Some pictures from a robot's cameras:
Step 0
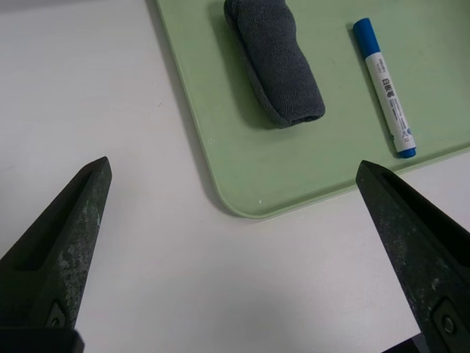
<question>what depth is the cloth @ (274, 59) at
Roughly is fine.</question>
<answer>roughly 0.27 m</answer>
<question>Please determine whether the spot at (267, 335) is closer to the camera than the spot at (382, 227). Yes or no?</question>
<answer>no</answer>
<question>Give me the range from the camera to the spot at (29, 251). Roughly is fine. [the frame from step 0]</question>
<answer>roughly 0.08 m</answer>
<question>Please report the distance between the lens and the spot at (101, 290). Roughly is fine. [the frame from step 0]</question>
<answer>roughly 0.24 m</answer>
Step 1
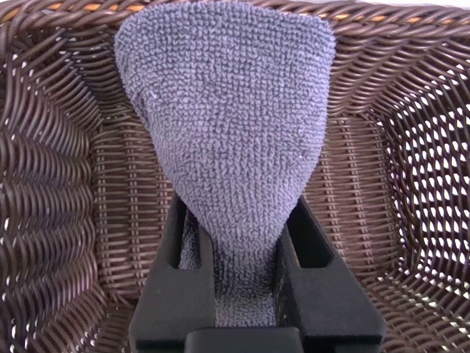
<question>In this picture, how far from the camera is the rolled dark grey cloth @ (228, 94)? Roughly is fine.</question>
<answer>roughly 0.11 m</answer>
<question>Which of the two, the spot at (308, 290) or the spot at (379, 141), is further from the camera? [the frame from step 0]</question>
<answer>the spot at (379, 141)</answer>
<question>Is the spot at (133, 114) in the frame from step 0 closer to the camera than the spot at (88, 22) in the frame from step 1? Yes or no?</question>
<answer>no</answer>
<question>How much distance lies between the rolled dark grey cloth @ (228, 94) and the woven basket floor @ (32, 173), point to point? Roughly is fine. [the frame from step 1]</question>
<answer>roughly 0.11 m</answer>
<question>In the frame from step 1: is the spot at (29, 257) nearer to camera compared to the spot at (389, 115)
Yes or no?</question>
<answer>yes</answer>
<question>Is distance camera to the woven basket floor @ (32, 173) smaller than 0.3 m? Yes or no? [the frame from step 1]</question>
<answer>yes</answer>
